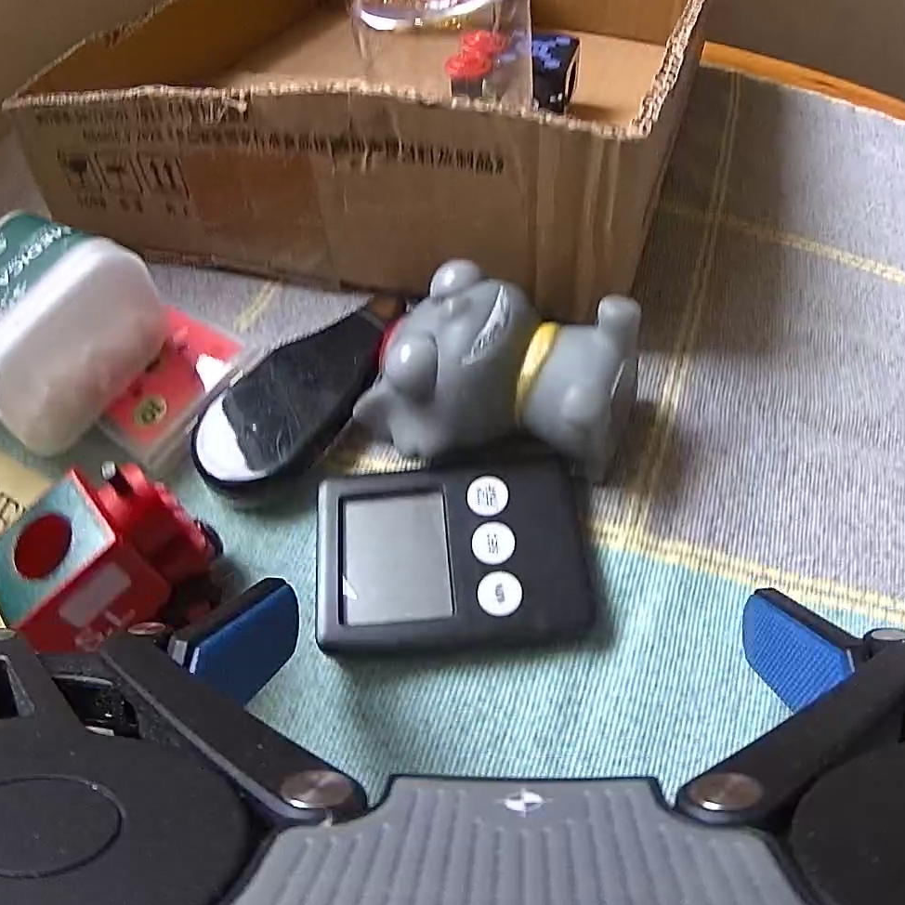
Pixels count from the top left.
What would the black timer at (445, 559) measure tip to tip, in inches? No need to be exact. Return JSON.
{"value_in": 3}
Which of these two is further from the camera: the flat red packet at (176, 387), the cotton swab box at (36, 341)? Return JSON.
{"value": "flat red packet"}
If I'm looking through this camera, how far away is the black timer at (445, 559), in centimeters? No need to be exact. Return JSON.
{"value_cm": 17}
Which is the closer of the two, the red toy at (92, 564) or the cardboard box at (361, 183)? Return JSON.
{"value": "red toy"}
